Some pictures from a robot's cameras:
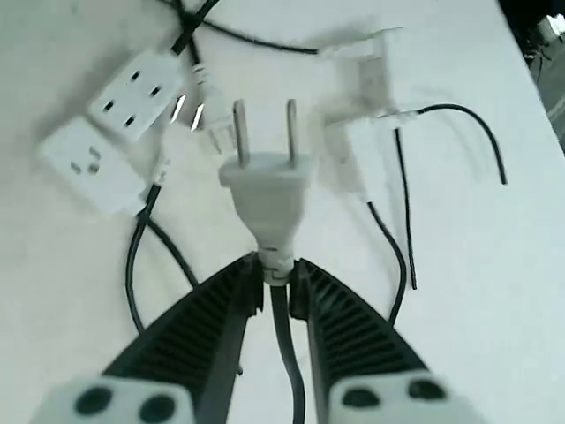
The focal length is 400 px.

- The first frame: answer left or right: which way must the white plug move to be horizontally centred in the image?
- Right
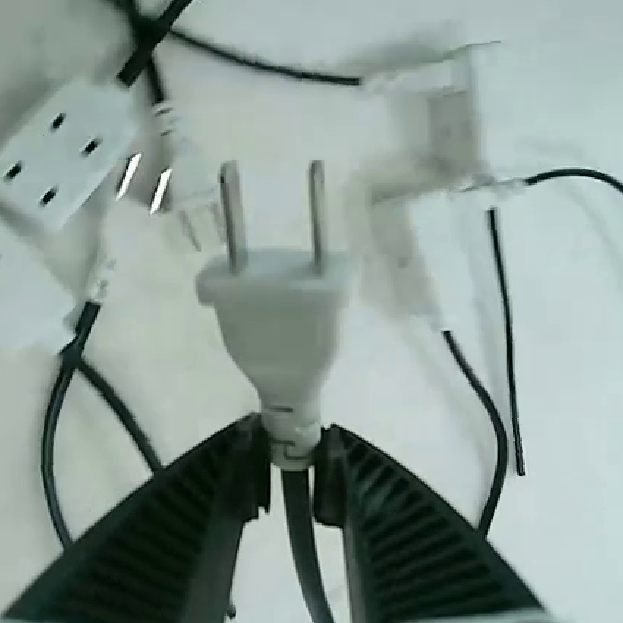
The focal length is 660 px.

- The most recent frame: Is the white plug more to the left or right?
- Left
